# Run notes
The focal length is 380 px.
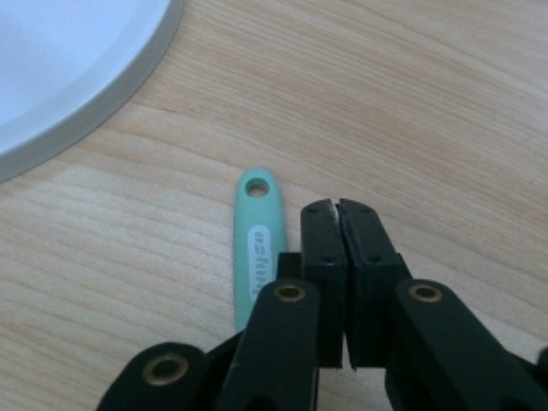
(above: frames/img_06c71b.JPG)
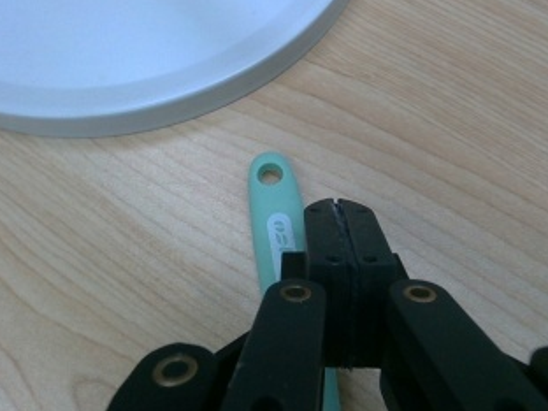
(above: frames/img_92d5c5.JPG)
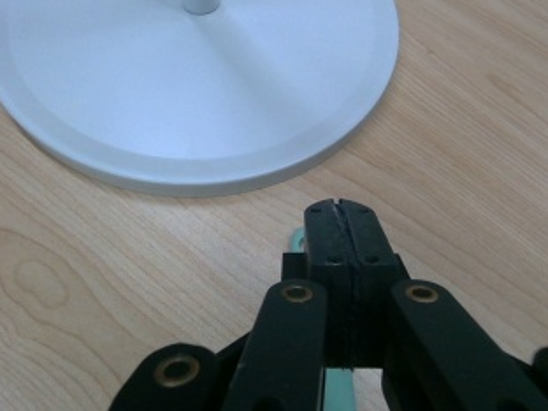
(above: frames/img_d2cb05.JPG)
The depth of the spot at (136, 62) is 0.185 m.
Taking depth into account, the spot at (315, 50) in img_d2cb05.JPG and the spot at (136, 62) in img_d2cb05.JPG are 0.087 m apart.
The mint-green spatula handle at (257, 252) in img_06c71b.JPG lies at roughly 0.119 m from the camera.
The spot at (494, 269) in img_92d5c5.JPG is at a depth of 0.111 m.
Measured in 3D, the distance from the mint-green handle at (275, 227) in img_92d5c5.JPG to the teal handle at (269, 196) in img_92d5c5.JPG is 0.017 m.
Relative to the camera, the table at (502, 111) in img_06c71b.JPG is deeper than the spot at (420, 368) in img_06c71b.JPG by 0.090 m.
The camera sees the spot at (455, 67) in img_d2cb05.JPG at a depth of 0.206 m.
